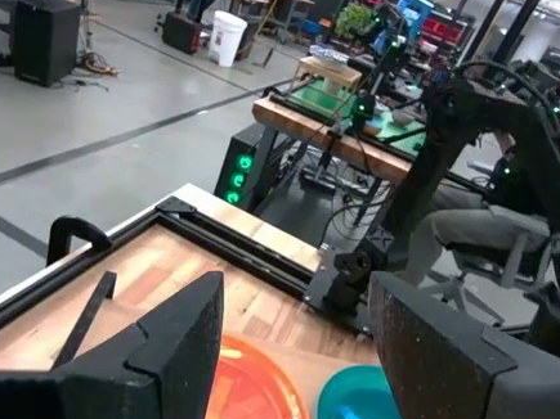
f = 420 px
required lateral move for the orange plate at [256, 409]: left
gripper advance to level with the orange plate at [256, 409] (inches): 7.0
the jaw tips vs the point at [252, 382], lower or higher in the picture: higher
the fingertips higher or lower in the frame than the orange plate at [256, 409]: higher
